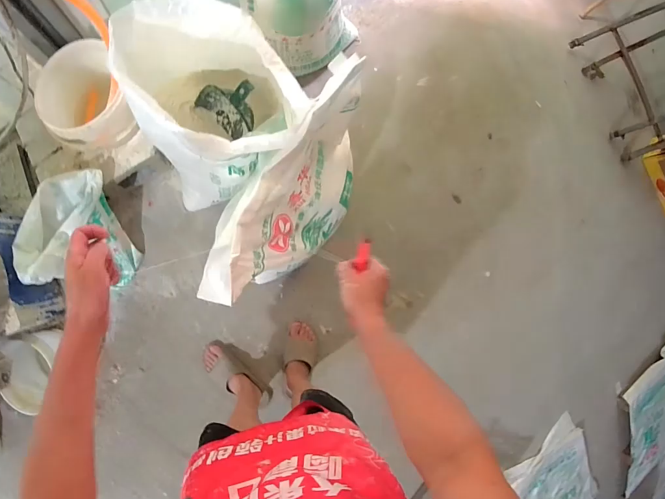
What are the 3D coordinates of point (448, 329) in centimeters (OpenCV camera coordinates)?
(43.1, 28.8, 140.9)

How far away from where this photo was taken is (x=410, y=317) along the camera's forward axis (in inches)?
55.32

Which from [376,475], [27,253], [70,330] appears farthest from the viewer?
[27,253]

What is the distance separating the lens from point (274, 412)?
133.4cm

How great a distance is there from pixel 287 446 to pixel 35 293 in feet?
2.858

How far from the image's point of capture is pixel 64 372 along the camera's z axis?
0.320 metres

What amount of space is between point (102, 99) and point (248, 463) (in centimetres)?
107.1

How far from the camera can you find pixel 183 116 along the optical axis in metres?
0.939

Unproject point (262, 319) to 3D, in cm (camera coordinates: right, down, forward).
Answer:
(-24.0, 24.4, 136.6)

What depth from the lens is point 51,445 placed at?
0.276m

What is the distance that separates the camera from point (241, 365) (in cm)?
131.8

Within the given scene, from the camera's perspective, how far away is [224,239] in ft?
1.890

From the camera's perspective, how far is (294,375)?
121.9 cm

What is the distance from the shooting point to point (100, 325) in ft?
1.214

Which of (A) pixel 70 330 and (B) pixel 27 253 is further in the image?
(B) pixel 27 253

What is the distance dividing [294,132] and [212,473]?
0.594 meters

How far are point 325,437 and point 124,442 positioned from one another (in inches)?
42.76

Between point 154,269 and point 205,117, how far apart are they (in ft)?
1.940

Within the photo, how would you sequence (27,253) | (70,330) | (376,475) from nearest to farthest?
(70,330) → (376,475) → (27,253)

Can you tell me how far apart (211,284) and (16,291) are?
2.550 ft

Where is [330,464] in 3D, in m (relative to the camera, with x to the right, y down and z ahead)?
(0.007, 0.337, 0.564)
